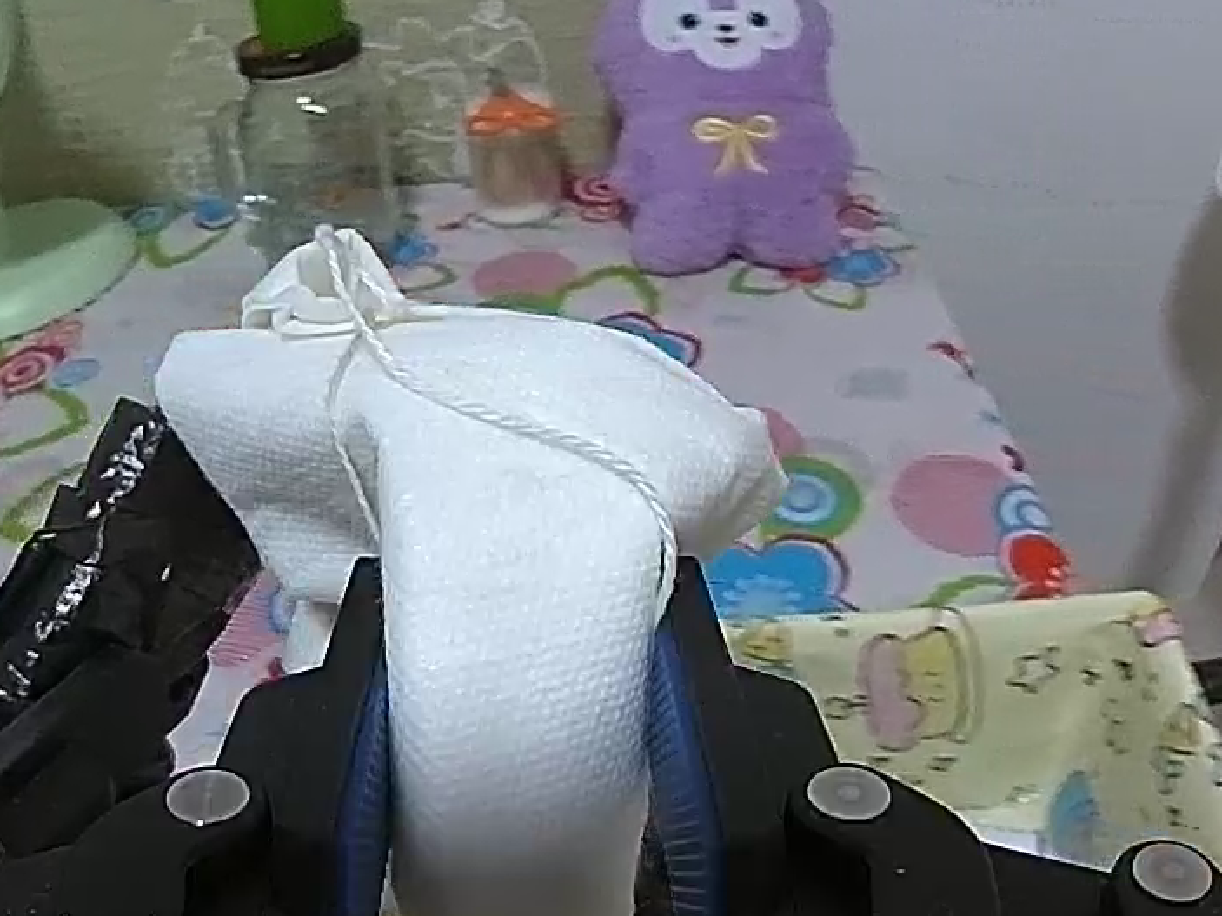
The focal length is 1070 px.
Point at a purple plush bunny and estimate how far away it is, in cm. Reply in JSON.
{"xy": [723, 89], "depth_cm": 55.8}
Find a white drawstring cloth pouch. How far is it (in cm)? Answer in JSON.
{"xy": [499, 489], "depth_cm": 10.4}
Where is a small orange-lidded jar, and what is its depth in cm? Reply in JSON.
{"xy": [513, 150], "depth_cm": 61.9}
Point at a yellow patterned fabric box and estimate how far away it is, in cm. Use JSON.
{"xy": [1021, 696], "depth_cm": 23.8}
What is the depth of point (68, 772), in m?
0.110
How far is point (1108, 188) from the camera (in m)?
0.699
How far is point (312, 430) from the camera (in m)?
0.115
